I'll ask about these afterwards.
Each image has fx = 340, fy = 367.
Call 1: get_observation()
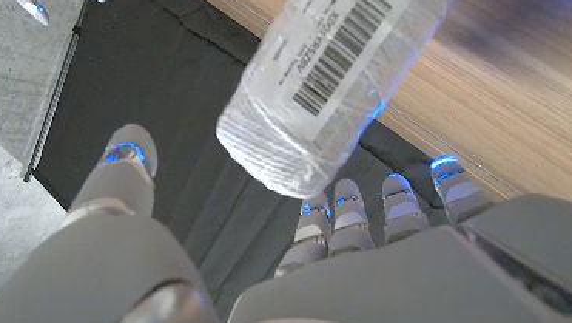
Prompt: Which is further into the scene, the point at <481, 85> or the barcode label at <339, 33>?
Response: The point at <481, 85> is farther.

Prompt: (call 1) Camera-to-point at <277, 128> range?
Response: I'd say 114 mm.

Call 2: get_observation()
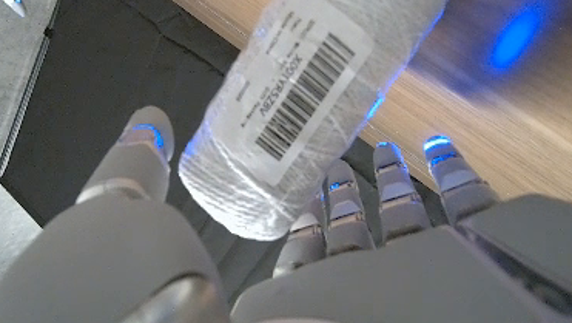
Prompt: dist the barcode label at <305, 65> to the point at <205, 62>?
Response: It comes to 886 mm.

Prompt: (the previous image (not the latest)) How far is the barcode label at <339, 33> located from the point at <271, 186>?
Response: The distance is about 50 mm.

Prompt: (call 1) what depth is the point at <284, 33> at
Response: 114 mm, roughly.

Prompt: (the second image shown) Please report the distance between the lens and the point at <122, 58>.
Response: 995 mm from the camera.

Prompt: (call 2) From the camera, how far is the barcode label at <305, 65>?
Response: Roughly 102 mm from the viewpoint.

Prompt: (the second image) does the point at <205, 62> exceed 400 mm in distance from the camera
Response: yes

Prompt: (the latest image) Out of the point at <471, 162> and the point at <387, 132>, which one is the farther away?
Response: The point at <387, 132> is farther.

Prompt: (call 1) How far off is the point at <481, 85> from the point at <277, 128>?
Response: Close to 180 mm.

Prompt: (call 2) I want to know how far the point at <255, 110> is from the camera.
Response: It's roughly 106 mm from the lens.

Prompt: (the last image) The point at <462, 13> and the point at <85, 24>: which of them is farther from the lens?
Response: the point at <85, 24>

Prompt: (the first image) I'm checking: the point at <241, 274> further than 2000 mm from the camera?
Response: no

